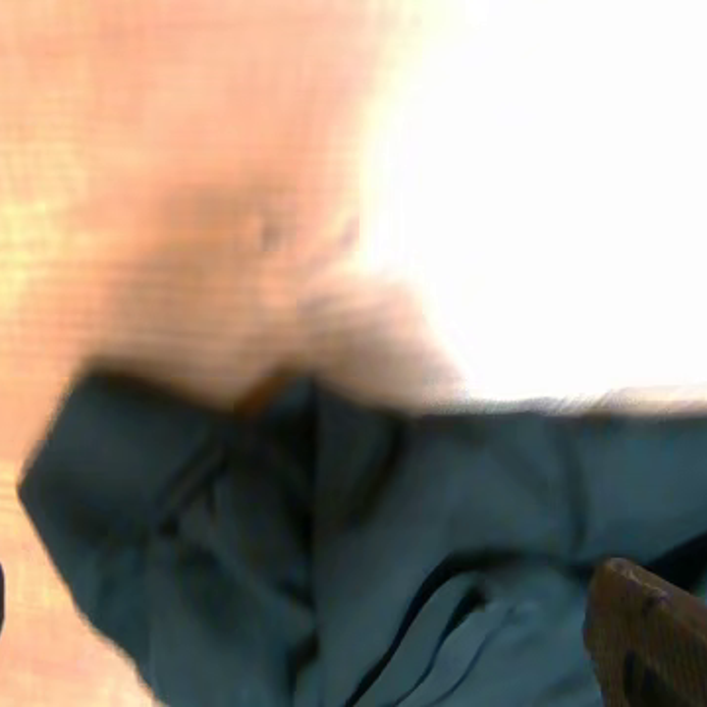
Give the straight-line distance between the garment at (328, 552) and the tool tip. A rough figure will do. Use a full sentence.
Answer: From the fingertips, the distance to the garment comes to 19 cm.
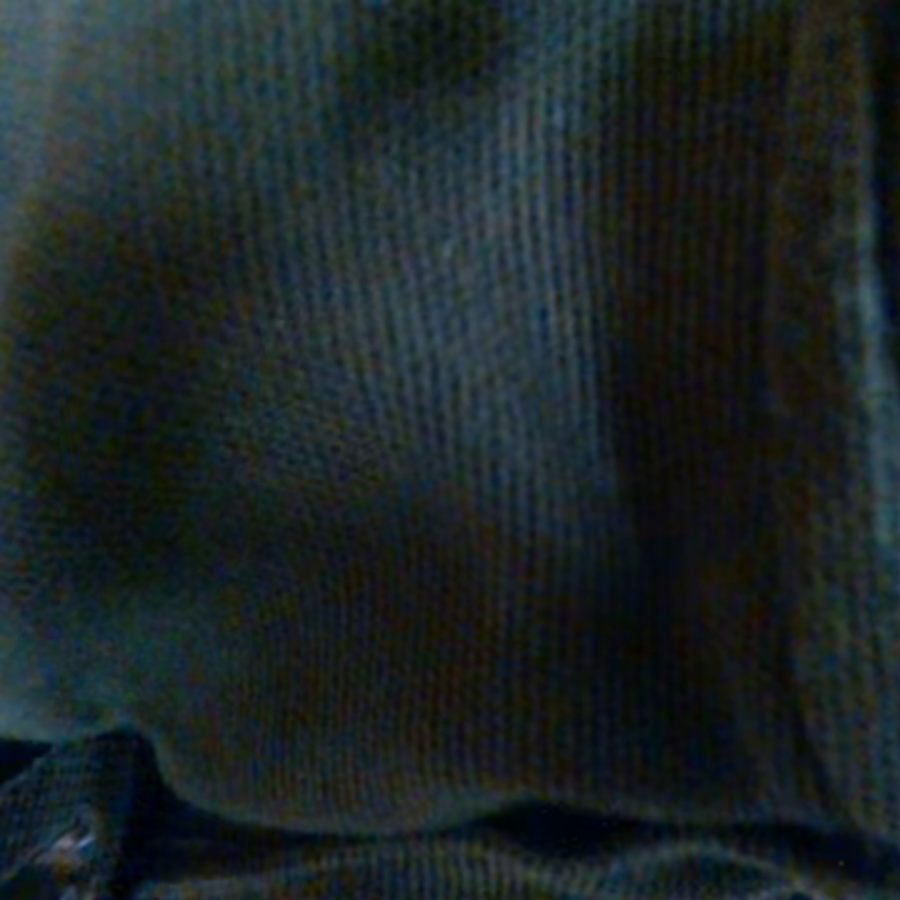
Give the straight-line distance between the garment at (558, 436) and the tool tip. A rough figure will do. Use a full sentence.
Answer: From the fingertips, the distance to the garment comes to 4 cm.
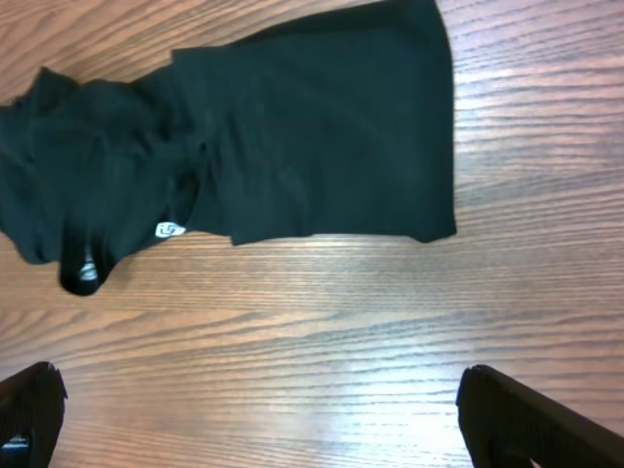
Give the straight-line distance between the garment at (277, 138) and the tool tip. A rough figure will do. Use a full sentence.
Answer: From the fingertips, the distance to the garment comes to 22 cm.
